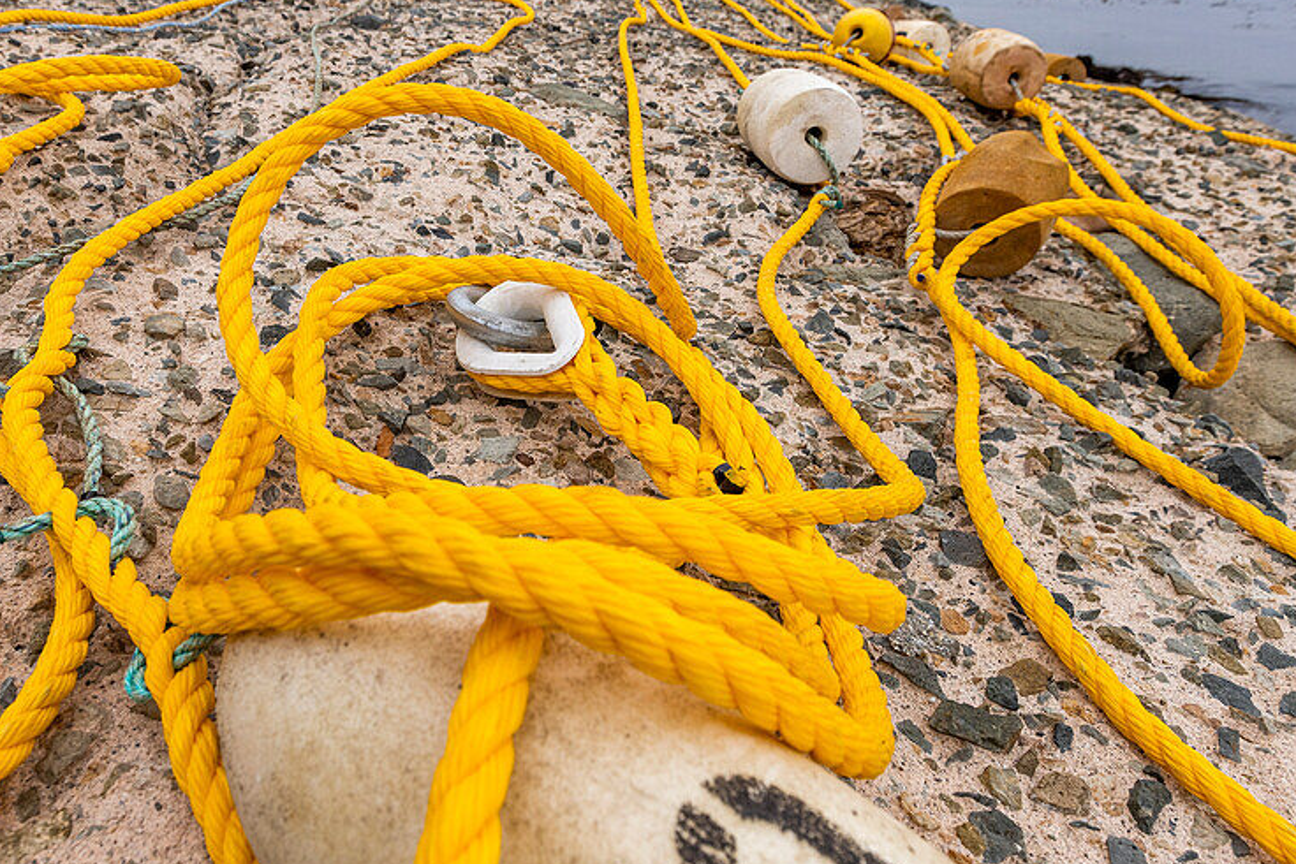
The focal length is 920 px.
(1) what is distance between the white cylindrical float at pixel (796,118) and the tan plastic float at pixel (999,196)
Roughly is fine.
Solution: About 198 mm.
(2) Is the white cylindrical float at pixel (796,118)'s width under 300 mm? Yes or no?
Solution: Yes.
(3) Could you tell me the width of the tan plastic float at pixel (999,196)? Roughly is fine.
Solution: About 143 mm.
